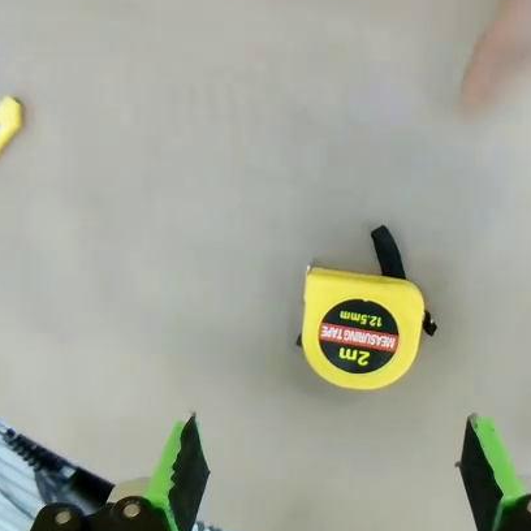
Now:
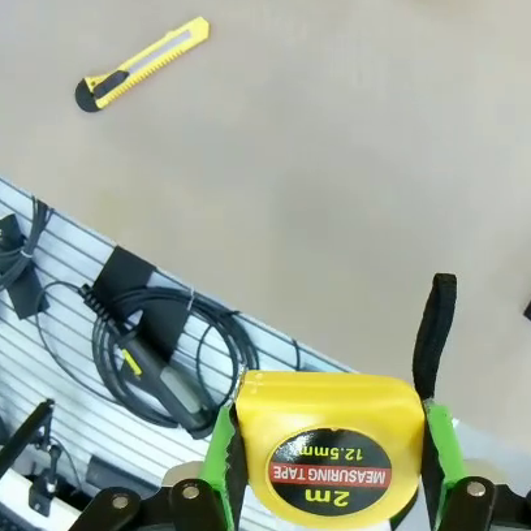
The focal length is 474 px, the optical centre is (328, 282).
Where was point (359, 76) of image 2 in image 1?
[243, 136]
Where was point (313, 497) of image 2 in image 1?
moved
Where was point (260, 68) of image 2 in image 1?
[95, 154]
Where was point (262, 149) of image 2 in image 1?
[119, 280]
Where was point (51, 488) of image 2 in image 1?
out of view
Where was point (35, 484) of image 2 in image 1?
out of view
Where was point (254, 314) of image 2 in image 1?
hidden
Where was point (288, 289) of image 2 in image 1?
hidden
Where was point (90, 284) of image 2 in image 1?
hidden
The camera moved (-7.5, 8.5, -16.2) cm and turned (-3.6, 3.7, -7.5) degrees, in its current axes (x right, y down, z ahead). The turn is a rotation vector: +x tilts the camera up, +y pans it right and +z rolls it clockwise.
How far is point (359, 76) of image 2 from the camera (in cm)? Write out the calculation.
In image 1: (243, 136)
Lens distortion: too large to triangulate
Estimated depth: about 38.5 cm
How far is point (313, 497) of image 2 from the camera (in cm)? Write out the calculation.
In image 1: it moved, so can't triangulate
Estimated depth: about 13.0 cm
